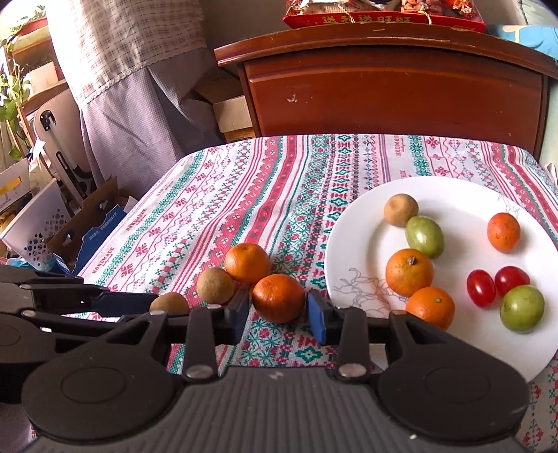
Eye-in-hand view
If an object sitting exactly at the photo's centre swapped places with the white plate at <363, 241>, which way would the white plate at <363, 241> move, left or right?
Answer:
Left
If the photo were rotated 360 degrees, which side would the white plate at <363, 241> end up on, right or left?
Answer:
Right
